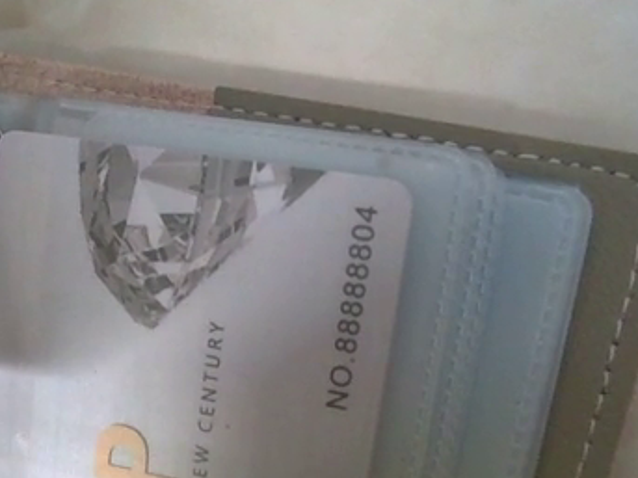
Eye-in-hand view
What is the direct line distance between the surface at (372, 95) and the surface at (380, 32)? 0.8 centimetres.
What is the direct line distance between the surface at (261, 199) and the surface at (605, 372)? 4.5 centimetres.
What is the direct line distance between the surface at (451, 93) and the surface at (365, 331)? 3.2 centimetres.
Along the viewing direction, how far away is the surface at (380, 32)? 9.7 centimetres.
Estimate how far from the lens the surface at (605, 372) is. 8.5 centimetres.
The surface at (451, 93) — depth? 9.4 centimetres.
